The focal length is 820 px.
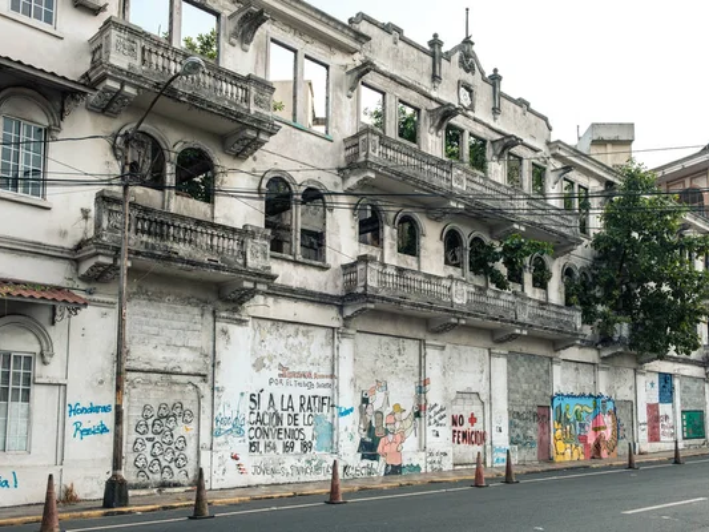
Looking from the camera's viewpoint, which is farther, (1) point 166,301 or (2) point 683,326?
(2) point 683,326

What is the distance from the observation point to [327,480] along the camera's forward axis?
72.0ft

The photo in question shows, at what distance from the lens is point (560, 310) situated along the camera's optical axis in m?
30.5

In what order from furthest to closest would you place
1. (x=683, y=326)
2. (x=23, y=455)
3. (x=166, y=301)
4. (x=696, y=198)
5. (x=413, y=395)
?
(x=696, y=198), (x=683, y=326), (x=413, y=395), (x=166, y=301), (x=23, y=455)

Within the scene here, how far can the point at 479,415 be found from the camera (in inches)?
1086

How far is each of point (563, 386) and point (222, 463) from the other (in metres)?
16.6

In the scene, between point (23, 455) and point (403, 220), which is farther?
point (403, 220)

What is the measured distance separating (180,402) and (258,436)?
2.49 m

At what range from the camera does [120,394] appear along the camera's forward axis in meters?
15.8

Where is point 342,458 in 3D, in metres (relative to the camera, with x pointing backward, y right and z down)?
(-22.72, -0.33, 5.33)

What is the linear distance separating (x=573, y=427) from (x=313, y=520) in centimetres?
2148

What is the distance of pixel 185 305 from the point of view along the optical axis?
64.6ft

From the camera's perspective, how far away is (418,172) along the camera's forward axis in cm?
2498

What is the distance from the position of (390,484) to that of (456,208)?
9685 mm

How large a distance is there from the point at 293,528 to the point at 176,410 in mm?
8015

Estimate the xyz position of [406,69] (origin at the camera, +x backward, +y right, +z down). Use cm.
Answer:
(-2712, 172, -651)

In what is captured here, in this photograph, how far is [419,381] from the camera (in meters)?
25.5

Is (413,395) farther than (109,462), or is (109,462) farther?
(413,395)

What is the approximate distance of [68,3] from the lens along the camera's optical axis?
18.2 m

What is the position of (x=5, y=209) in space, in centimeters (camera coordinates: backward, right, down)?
(-1664, -701, -114)

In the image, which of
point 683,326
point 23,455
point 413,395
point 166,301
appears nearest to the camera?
point 23,455

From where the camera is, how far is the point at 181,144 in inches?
790

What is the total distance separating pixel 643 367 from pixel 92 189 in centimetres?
2757
